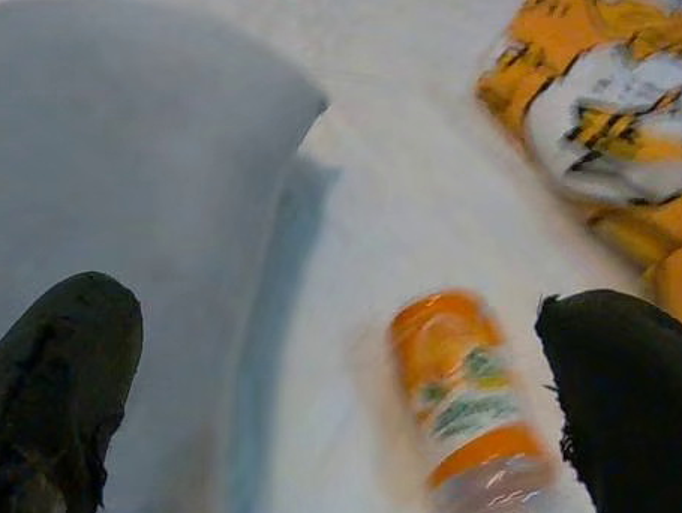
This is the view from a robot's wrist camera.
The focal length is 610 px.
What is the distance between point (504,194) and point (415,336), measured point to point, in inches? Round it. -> I'd say 8 inches.
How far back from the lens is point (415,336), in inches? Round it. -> It's about 12 inches away.
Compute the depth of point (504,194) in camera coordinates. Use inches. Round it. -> I'd say 19 inches.
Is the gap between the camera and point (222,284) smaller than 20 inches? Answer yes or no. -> Yes.
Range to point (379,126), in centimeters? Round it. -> It's 54 centimeters away.
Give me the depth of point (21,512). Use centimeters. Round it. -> The camera is 6 centimeters from point (21,512).
